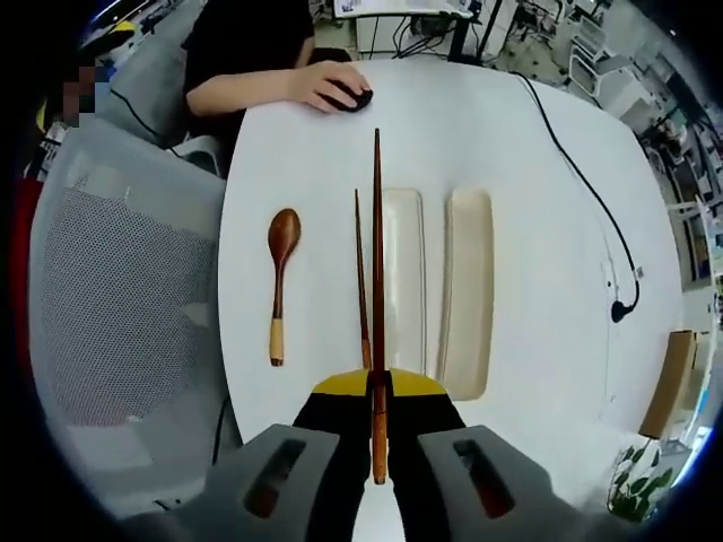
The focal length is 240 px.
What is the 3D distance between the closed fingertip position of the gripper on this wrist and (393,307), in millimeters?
124

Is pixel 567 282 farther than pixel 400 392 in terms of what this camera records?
Yes

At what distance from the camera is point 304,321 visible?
0.250 meters

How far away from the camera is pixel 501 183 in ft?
0.928

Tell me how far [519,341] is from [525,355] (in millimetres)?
22

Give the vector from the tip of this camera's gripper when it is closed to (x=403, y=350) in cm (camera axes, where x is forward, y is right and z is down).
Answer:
(11.4, 2.1, 3.6)

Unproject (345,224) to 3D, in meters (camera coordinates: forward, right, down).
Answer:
(0.272, -0.033, -0.046)

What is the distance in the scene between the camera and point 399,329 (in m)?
0.247

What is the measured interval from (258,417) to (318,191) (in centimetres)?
29.4

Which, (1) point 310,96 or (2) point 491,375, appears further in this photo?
(1) point 310,96

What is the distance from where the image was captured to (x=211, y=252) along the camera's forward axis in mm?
288

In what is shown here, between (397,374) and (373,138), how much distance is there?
0.299m

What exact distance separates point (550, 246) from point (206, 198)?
491 mm

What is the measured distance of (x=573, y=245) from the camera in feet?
0.868

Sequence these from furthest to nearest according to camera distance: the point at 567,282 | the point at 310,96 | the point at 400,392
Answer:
1. the point at 310,96
2. the point at 567,282
3. the point at 400,392

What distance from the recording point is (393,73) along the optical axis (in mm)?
333

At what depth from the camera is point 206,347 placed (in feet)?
0.854

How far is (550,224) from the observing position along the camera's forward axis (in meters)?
0.271

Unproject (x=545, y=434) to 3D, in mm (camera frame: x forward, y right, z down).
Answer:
(210, 248, 246)

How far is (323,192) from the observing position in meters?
0.281

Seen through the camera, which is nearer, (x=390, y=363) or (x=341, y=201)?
(x=390, y=363)

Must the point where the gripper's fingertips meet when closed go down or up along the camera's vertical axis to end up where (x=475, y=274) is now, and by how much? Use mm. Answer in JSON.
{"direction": "up", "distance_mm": 44}

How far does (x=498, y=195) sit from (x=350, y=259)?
211 millimetres

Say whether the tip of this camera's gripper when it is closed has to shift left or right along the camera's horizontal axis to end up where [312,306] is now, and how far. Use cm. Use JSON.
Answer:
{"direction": "left", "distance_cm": 7.8}

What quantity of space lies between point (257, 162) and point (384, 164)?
184mm

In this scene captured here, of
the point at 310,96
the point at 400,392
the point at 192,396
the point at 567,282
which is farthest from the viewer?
the point at 310,96

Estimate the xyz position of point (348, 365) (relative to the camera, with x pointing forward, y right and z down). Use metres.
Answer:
(0.240, -0.027, 0.108)
